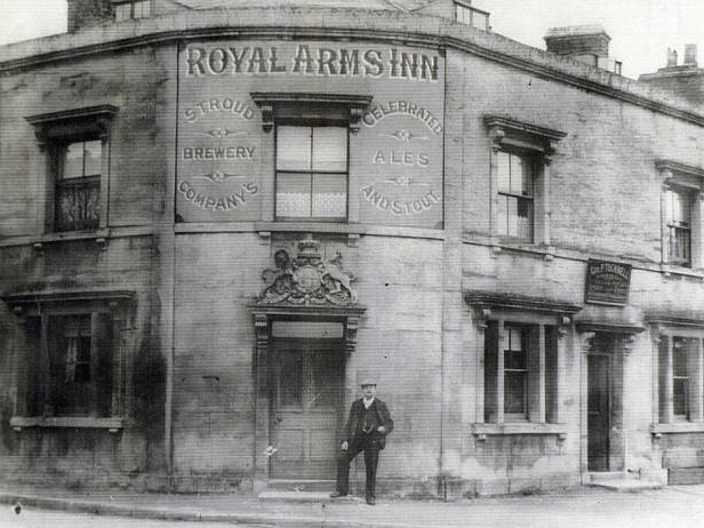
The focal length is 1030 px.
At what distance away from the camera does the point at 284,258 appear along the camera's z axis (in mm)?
15501

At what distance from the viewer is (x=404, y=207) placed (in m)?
15.9

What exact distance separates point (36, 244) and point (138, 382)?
3173mm

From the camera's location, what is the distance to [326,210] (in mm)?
15888

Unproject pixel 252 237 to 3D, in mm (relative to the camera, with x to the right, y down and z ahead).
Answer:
(-1518, -408, 15584)

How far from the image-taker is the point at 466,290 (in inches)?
644

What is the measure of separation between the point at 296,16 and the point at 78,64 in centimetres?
394

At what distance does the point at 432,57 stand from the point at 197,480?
24.4ft

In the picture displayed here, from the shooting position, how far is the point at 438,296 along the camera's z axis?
52.8ft

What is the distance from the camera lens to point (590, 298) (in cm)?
1834

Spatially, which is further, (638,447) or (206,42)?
(638,447)

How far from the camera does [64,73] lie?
17125mm

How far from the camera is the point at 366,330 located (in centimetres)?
1566

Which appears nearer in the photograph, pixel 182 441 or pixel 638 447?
pixel 182 441

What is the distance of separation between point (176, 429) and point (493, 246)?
582 centimetres

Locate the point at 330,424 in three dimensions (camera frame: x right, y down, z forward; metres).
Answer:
(-0.32, 2.46, 15.71)

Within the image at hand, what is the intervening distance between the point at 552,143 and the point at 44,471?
10088 millimetres

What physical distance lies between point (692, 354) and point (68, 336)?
11.9 meters

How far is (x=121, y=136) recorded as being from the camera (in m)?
16.4

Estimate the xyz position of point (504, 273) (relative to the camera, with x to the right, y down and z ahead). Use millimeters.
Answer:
(2517, 160, 16970)
